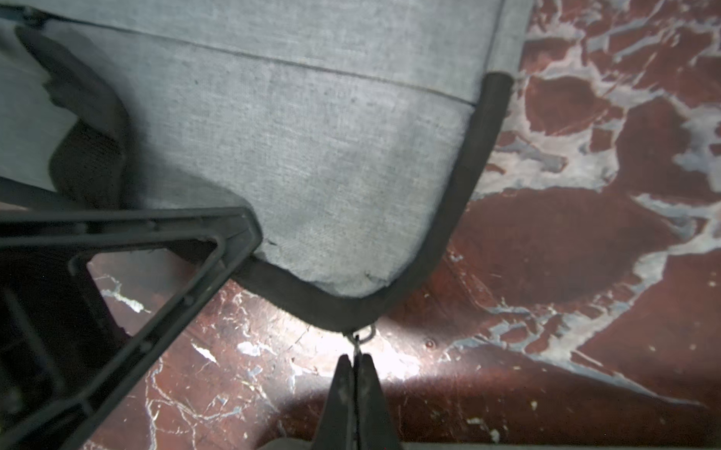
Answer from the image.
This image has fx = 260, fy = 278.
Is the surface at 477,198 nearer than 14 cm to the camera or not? yep
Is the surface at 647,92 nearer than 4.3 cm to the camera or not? nope
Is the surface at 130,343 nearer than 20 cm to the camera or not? yep
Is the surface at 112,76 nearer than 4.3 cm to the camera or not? nope
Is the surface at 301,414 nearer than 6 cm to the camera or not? nope
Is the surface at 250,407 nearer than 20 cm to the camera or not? yep
